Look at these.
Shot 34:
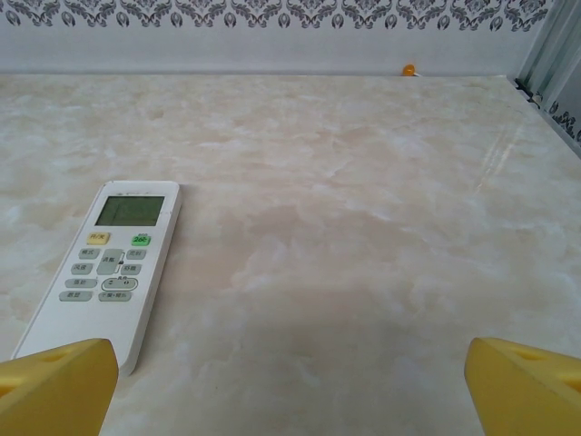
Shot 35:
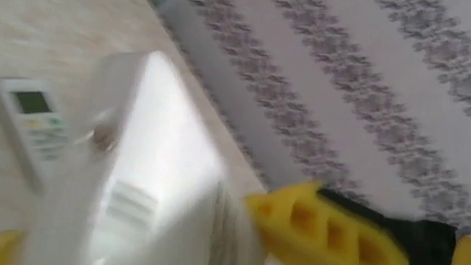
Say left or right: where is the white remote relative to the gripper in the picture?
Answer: Left.
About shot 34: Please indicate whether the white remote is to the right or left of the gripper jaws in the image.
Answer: Left.
